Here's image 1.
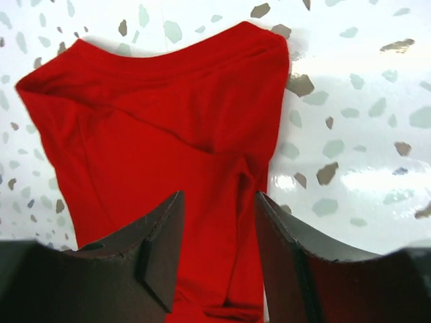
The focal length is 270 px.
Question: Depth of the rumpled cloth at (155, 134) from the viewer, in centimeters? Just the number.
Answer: 22.9

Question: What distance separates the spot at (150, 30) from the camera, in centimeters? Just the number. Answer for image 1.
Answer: 21.3

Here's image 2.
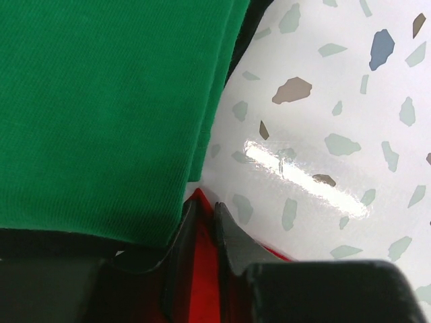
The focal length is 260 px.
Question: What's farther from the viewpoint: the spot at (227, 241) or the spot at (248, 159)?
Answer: spot at (248, 159)

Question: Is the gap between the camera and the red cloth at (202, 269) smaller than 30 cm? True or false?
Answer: True

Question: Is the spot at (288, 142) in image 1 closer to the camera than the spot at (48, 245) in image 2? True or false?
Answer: False

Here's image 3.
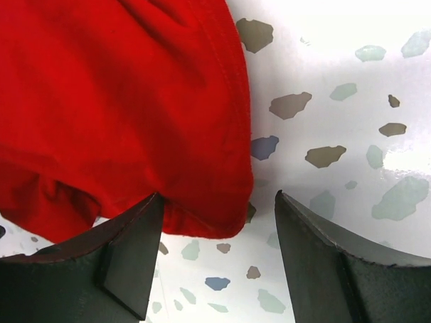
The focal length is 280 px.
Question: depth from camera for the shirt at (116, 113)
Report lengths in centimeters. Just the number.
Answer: 15.2

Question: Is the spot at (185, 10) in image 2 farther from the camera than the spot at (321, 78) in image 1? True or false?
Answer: False

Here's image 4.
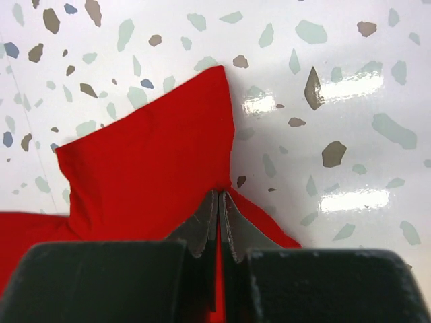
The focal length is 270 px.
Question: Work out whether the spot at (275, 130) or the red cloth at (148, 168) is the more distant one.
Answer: red cloth at (148, 168)

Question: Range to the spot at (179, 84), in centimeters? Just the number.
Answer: 19.5

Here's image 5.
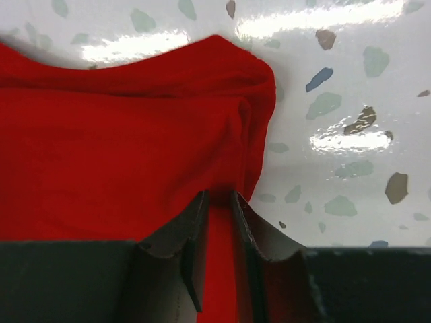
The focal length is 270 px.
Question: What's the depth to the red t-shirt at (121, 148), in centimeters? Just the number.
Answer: 17.0

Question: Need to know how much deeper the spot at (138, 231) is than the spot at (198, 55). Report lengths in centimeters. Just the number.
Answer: 4.9

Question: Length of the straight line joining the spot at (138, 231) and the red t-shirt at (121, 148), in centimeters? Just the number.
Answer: 6.5

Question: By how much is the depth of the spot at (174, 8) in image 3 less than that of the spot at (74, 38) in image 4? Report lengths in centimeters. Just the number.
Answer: 7.4

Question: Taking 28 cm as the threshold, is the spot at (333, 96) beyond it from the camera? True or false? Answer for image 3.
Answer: False

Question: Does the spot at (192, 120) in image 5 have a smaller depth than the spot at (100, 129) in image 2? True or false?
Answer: False

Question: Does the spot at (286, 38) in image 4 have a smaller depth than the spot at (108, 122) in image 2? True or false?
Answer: False

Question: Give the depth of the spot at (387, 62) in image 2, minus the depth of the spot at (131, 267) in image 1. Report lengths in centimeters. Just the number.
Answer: 8.3

